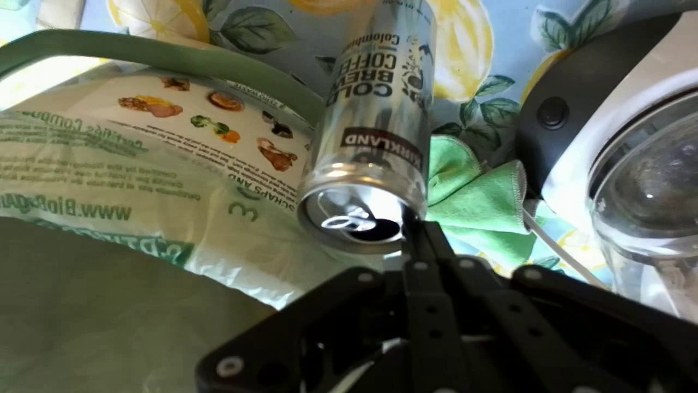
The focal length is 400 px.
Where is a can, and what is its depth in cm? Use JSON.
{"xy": [362, 189], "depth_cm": 15.3}
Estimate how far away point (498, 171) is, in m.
0.316
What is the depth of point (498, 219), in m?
0.329
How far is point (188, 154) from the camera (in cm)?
20.0
